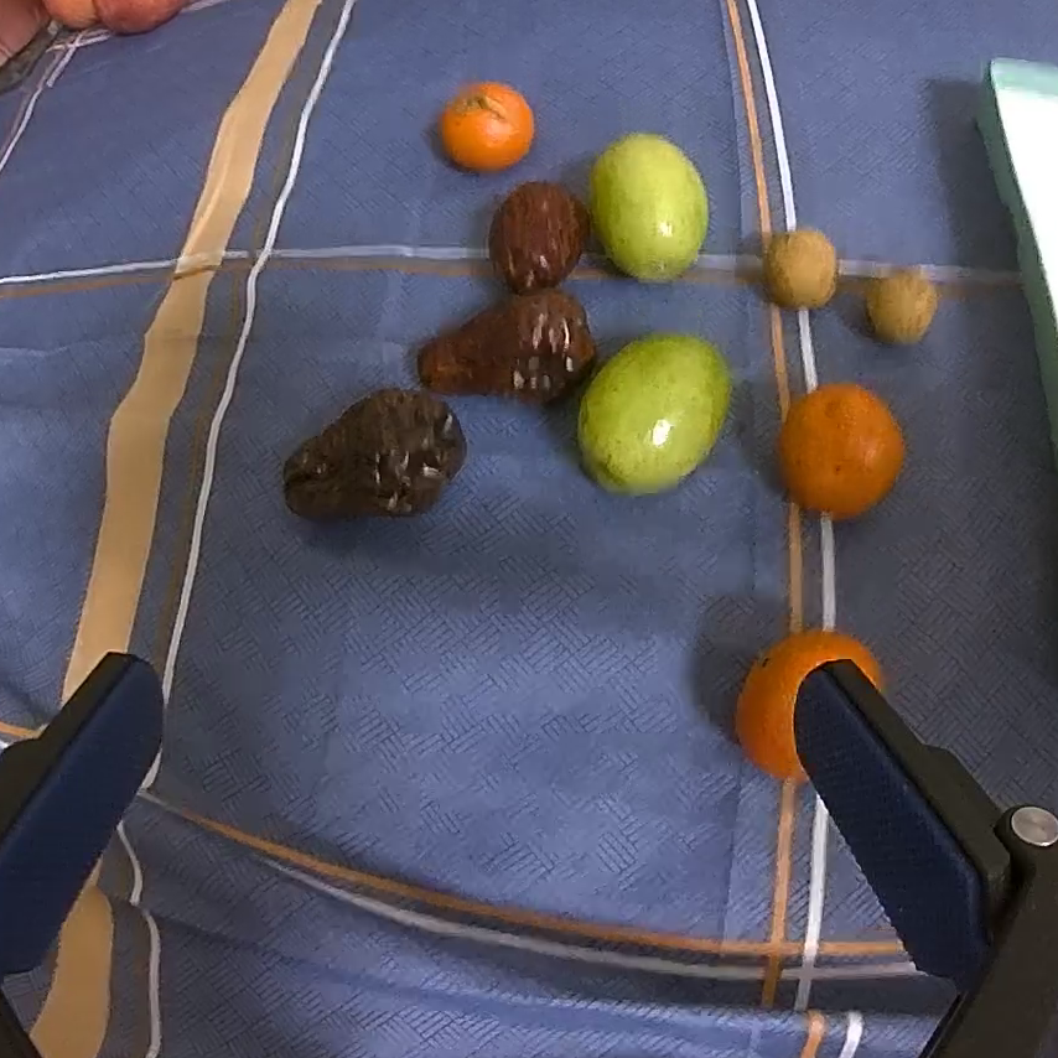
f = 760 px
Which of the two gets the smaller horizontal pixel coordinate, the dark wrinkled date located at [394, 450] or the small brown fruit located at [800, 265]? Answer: The dark wrinkled date
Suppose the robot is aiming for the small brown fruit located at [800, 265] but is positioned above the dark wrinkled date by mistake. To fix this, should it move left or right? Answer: Right
